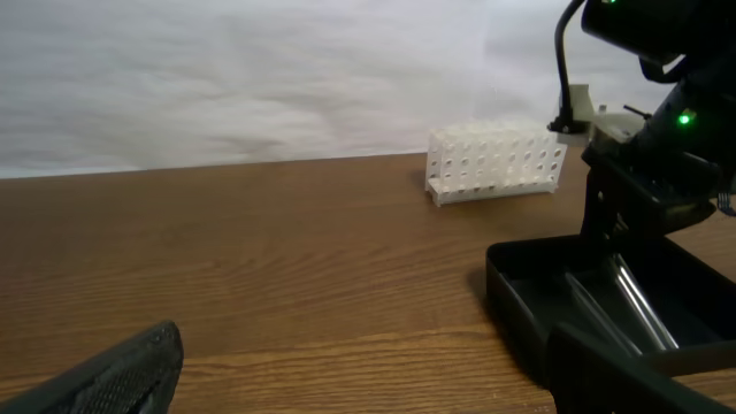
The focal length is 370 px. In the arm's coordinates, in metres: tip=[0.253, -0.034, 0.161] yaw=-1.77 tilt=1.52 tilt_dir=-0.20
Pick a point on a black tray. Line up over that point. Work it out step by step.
Black tray: at (688, 291)
Where the gripper would land: below the image
Error right in the image: about 0.279 m
Error up in the image: about 0.202 m
Image right, in the arm's axes = (cos(yaw), sin(yaw)) = (cos(-1.77), sin(-1.77)) = (-0.198, -0.980)
Image up, in the arm's axes = (-sin(yaw), cos(yaw)) = (0.980, -0.198)
Move = error right * image right + error up * image up = 0.279 * (-0.198, -0.980) + 0.202 * (0.980, -0.198) = (0.143, -0.313) m
Target = tip + move = (0.253, -0.034) + (0.143, -0.313) = (0.396, -0.347) m
Length of the move = sqrt(0.143^2 + (-0.313)^2) = 0.344 m
Already lined up (within 0.02 m)? 0.344 >= 0.02, so no
